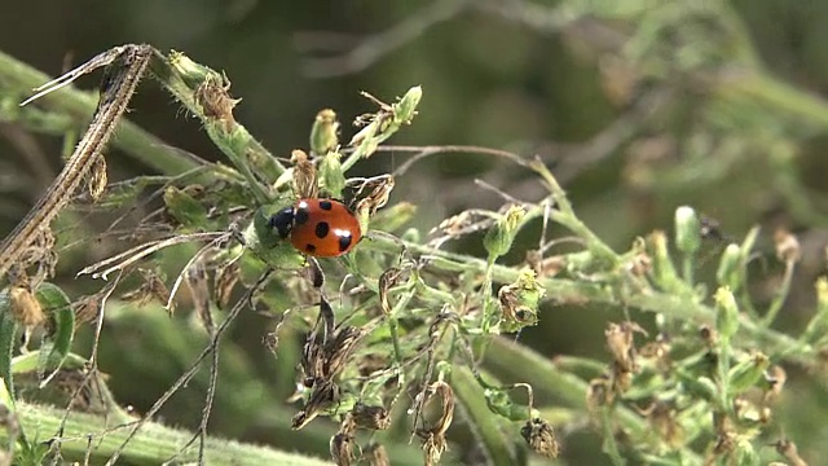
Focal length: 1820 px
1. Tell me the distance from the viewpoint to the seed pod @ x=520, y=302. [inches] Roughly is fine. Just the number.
6
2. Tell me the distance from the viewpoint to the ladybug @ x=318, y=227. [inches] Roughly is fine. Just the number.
5
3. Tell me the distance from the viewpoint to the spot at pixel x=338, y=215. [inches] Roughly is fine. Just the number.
5
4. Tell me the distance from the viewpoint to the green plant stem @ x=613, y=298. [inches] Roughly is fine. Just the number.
7
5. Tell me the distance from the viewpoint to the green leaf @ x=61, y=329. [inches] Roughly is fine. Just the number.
5
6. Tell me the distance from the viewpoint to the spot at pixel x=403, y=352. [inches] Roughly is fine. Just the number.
6
